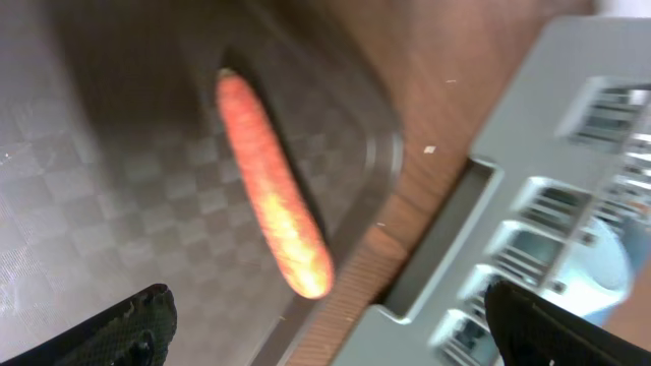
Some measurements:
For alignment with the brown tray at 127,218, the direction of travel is left.
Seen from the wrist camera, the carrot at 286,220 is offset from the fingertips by 0.8 in to the left.
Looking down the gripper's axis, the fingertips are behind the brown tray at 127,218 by 1.9 in.
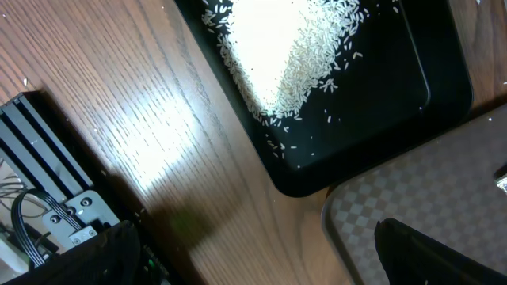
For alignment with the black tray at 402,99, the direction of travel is right.
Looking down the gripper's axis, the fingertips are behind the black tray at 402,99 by 6.9 in.
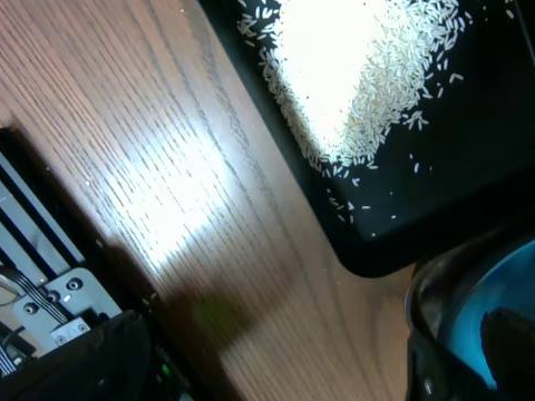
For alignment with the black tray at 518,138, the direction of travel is right.
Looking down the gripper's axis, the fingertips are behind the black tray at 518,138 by 6.9 in.
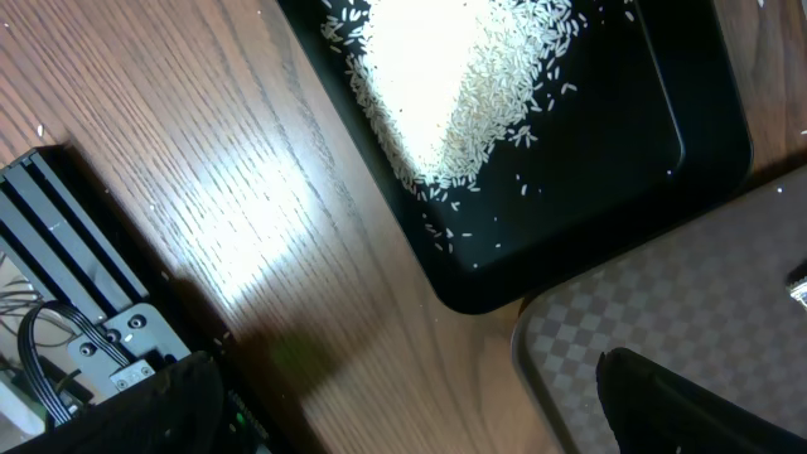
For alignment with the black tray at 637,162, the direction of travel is right.
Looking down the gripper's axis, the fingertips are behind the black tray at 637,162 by 6.9 in.
